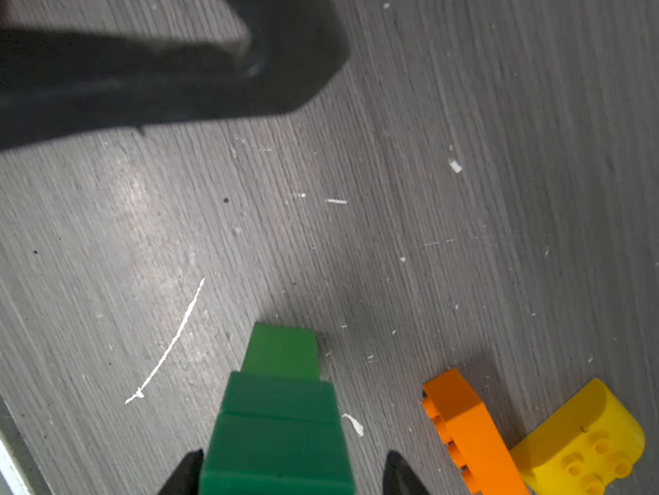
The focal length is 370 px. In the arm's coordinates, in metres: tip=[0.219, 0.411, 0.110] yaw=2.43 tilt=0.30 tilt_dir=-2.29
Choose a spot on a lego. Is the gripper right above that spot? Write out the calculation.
Lego: pixel (583, 449)
Spot straight below the gripper: (302, 469)
Gap right in the image ≈ 0.136 m
Gap up in the image ≈ -0.048 m, ignoring height (the point only appears above the landing spot because of the viewpoint)
Image right, in the arm's axes = (cos(yaw), sin(yaw)) = (cos(2.43), sin(2.43)) = (-0.757, 0.653)
Image up, in the arm's axes = (-sin(yaw), cos(yaw)) = (-0.653, -0.757)
Move = gap right × image right + gap up × image up = 0.136 × (-0.757, 0.653) + (-0.048) × (-0.653, -0.757) = (-0.072, 0.125) m
New position = tip + move = (0.219, 0.411) + (-0.072, 0.125) = (0.147, 0.536) m
Distance to move = √((-0.072)² + 0.125²) = 0.144 m
Lined up (within 0.02 m)? 0.144 ≥ 0.02, so no
